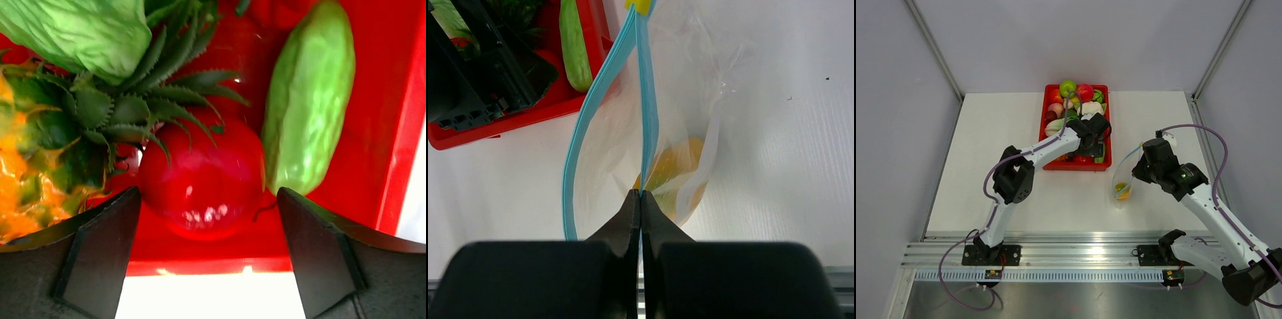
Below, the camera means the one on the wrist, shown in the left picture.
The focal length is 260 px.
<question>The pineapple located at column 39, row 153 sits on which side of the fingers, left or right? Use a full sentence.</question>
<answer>To center on the pineapple located at column 39, row 153, the arm must translate left.</answer>
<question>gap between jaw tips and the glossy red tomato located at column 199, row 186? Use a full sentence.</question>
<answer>Measured at the fingertips, my distance to the glossy red tomato located at column 199, row 186 is 0.7 in.</answer>
